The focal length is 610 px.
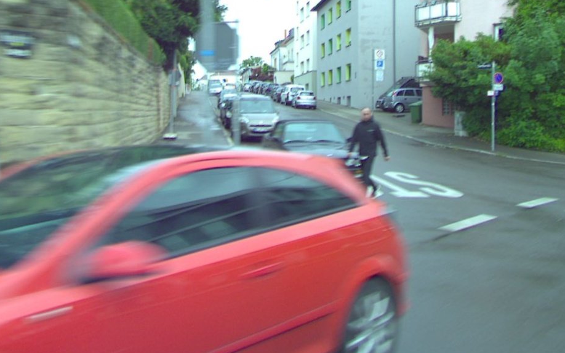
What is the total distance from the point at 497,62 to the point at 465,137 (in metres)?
4.24

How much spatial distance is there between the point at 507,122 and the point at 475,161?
30.4 feet

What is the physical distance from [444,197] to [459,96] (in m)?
19.2

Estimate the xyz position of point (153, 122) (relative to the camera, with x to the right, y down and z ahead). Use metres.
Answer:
(-4.48, -1.81, 20.86)

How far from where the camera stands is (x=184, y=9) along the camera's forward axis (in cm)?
3402

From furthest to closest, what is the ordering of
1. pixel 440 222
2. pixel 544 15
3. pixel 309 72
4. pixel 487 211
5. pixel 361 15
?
pixel 309 72 → pixel 361 15 → pixel 544 15 → pixel 487 211 → pixel 440 222

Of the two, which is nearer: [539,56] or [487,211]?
[487,211]

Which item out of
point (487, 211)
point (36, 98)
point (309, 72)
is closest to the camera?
point (36, 98)

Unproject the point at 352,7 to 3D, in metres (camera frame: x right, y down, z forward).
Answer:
(5.49, -13.10, 50.37)

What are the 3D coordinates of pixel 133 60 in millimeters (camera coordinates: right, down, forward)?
(-3857, -2902, 15424)

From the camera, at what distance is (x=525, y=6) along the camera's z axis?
2959cm

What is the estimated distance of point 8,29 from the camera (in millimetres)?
6744

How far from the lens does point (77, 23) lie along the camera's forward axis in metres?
8.22

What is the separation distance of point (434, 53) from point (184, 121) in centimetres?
1234

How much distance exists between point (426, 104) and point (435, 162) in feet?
62.4

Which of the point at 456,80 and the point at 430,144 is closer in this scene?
the point at 430,144

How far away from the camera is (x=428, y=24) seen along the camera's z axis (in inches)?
1336

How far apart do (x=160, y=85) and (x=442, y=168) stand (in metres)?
12.0

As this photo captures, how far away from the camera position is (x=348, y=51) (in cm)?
5227

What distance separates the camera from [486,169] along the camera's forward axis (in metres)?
17.6

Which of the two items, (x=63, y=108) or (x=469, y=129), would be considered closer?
(x=63, y=108)

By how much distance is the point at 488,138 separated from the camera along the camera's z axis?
2883 cm

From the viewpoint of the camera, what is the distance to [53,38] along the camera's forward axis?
24.0ft
